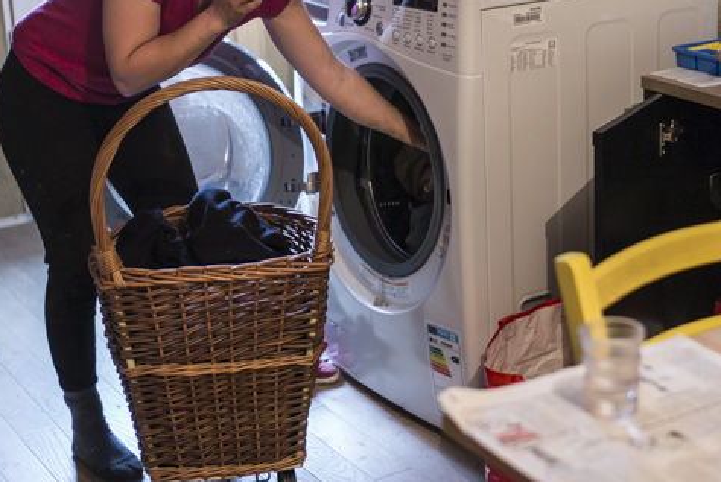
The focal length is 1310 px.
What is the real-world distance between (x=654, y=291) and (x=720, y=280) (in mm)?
157

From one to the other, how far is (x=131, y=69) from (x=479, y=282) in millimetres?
820

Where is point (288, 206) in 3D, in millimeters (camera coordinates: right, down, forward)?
(-173, -85, 3163)

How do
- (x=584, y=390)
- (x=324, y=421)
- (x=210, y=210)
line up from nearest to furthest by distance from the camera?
(x=584, y=390) < (x=210, y=210) < (x=324, y=421)

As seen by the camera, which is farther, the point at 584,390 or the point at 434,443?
the point at 434,443

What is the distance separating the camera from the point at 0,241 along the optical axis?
430 centimetres

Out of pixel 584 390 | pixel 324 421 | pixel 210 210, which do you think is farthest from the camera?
pixel 324 421

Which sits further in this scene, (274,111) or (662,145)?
(274,111)

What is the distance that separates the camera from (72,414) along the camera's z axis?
110 inches

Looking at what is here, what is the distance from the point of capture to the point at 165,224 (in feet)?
8.02

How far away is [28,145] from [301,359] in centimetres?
67

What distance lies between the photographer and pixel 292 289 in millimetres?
2345

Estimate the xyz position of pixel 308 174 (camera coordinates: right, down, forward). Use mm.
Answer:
(-123, -157, 3072)

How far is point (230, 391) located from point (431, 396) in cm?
58

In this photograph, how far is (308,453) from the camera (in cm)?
284

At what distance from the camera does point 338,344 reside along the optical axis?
3.16 meters

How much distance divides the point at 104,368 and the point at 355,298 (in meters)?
0.73

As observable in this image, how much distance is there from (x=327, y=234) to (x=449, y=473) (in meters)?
0.65

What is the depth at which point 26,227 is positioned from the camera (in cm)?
441

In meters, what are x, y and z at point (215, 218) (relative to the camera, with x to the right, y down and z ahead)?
(-0.27, -0.04, 2.44)

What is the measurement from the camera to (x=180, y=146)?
8.92ft

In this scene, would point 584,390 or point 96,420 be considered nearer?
point 584,390

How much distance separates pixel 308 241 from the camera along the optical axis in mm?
2623
